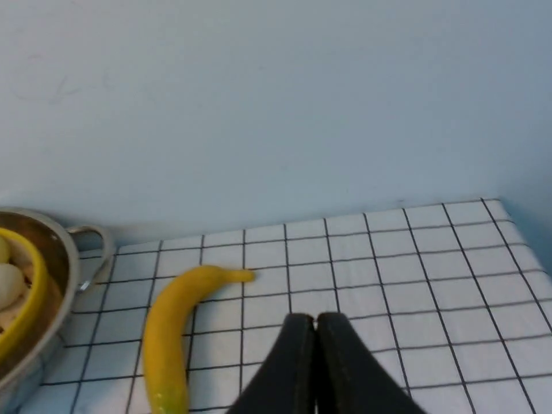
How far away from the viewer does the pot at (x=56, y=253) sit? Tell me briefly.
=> The depth at the pot at (x=56, y=253) is 51.5 cm.
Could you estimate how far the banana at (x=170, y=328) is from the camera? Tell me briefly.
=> The depth of the banana at (x=170, y=328) is 47.5 cm.
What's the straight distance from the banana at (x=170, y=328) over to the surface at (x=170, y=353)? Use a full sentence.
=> The estimated distance from the surface at (x=170, y=353) to the banana at (x=170, y=328) is 2.8 cm.
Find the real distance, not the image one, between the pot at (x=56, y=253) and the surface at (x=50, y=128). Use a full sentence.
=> Between the pot at (x=56, y=253) and the surface at (x=50, y=128), the distance is 12.1 cm.
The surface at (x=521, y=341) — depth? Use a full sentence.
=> The range from the camera to the surface at (x=521, y=341) is 46.0 cm.
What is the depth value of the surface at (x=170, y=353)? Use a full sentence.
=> The distance between the lens and the surface at (x=170, y=353) is 45.4 cm.
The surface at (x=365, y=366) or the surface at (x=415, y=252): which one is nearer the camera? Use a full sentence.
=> Measured from the camera, the closer of the surface at (x=365, y=366) and the surface at (x=415, y=252) is the surface at (x=365, y=366).
